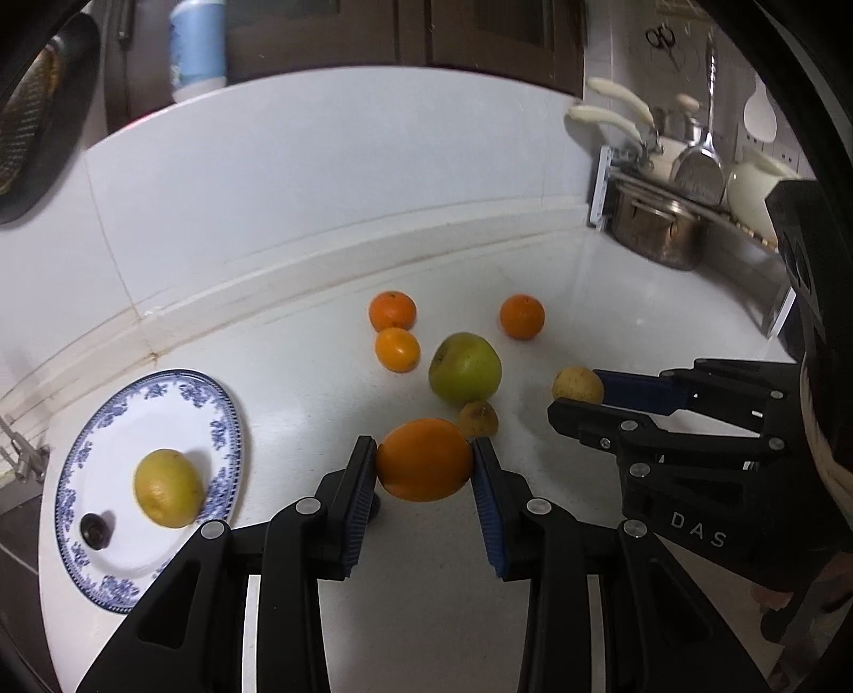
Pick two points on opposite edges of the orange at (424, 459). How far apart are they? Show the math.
Physical size ≈ 2.8 cm
Endpoints: (424, 418), (424, 501)
Apparent size = 501 - 418 = 83 px
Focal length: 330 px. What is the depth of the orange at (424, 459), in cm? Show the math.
Distance = focal length · physical size / apparent size = 330 · 2.8 / 83 = 11.1 cm
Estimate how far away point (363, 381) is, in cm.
24.8
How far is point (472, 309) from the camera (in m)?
0.319
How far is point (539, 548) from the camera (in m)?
0.065
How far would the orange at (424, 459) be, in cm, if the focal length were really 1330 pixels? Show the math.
Distance = focal length · physical size / apparent size = 1330 · 2.8 / 83 = 44.9 cm
